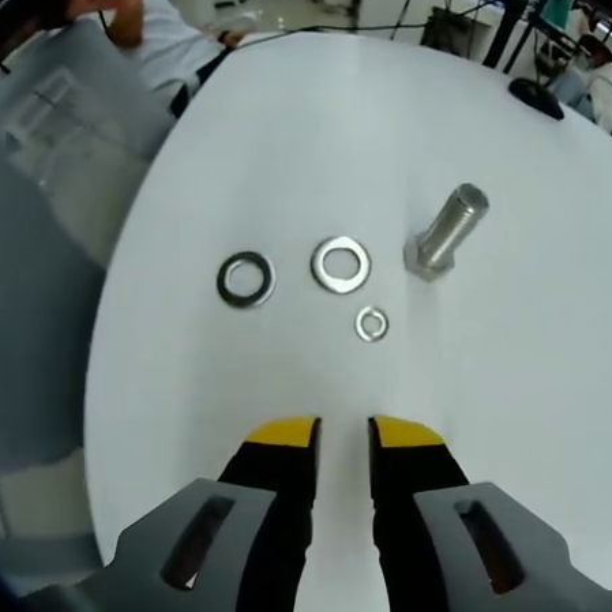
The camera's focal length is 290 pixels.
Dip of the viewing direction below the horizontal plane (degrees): 72
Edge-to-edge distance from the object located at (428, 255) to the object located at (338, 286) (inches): 0.9
